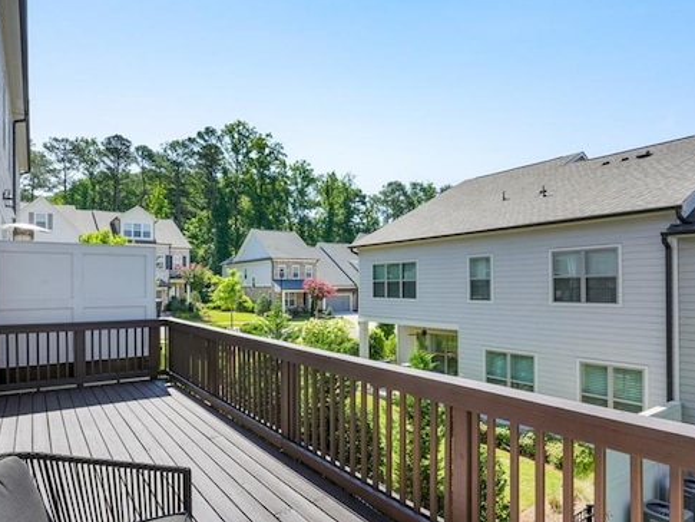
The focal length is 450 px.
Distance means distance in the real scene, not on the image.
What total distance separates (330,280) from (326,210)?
1194 cm

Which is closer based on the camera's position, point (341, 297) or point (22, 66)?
point (22, 66)

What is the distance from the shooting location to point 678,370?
8168mm

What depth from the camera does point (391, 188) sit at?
4857 cm

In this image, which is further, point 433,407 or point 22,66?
point 22,66

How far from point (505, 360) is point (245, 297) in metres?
21.0

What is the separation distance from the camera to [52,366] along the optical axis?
19.1ft

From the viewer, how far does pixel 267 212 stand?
1538 inches

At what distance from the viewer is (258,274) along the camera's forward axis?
30.8 meters

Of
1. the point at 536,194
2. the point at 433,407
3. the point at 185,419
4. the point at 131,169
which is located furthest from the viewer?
the point at 131,169

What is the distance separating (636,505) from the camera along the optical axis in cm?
157

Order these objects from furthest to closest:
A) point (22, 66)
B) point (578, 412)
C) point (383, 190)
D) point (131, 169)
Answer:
1. point (383, 190)
2. point (131, 169)
3. point (22, 66)
4. point (578, 412)

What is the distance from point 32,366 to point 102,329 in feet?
3.06

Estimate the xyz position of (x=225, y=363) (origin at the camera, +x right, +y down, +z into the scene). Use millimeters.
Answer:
(-1270, 1067, 4621)

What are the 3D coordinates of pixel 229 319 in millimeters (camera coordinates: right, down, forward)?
(-6635, 3281, 25113)

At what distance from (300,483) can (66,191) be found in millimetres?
43681

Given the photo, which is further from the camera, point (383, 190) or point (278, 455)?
point (383, 190)

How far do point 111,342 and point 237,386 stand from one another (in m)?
2.90

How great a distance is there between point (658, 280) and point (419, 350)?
594cm

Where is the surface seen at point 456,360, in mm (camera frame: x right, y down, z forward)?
(3082, 2852, 12996)

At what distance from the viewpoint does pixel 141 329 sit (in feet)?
21.0

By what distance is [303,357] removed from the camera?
3312 mm

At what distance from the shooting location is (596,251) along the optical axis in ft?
30.8
